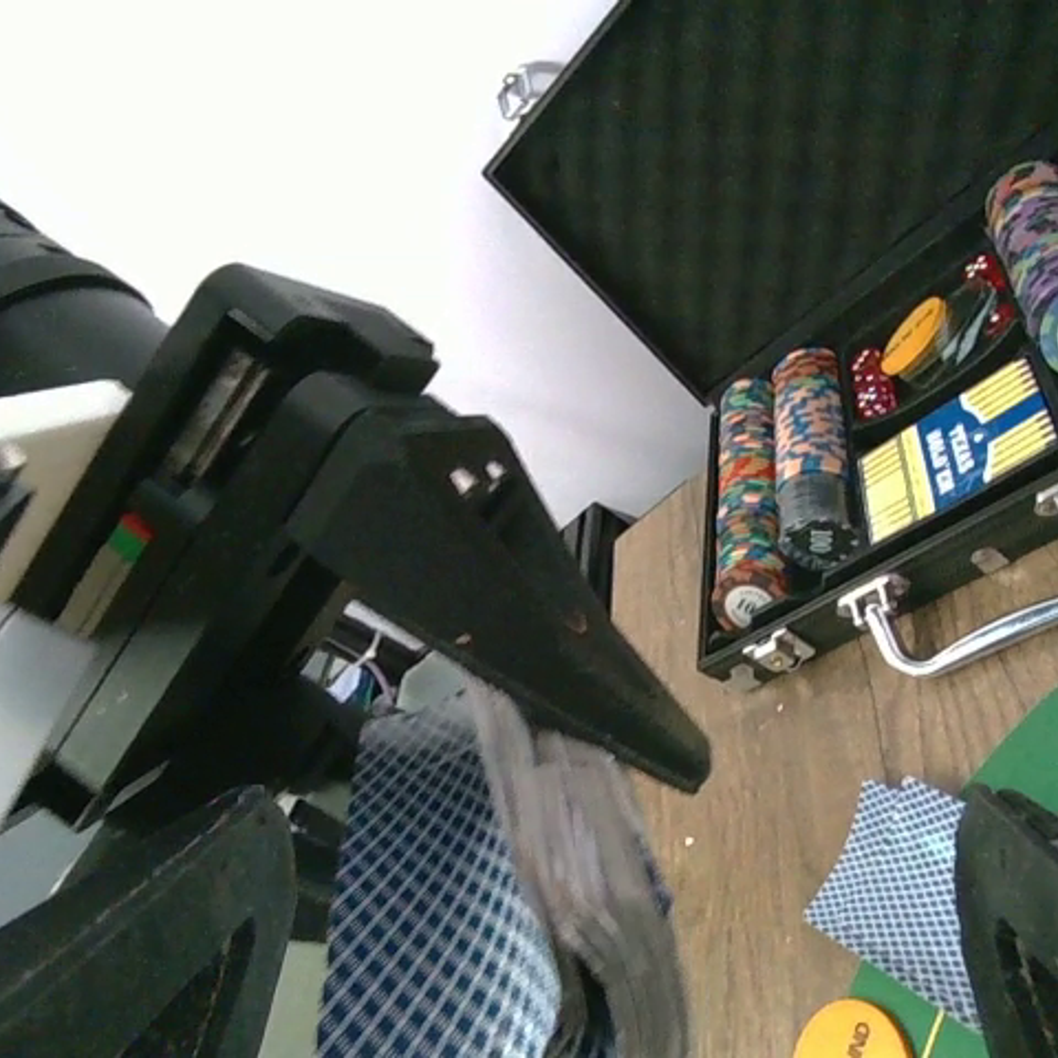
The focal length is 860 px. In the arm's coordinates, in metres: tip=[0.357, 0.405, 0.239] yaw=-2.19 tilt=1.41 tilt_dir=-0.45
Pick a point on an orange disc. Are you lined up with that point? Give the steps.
Orange disc: pixel (849, 1026)
Spot straight below the gripper: right of the picture
Error right in the picture ≈ -0.115 m
Error up in the picture ≈ 0.074 m
Picture right, in the arm's axes = (cos(yaw), sin(yaw)) = (cos(-2.19), sin(-2.19)) = (-0.580, -0.814)
Picture up, in the arm's axes = (-sin(yaw), cos(yaw)) = (0.814, -0.580)
Move = error right × picture right + error up × picture up = -0.115 × (-0.580, -0.814) + 0.074 × (0.814, -0.580) = (0.127, 0.051) m
New position = tip + move = (0.357, 0.405) + (0.127, 0.051) = (0.484, 0.456) m
Length of the move = √(0.127² + 0.051²) = 0.137 m
Lined up (within 0.02 m)? 0.137 ≥ 0.02, so no
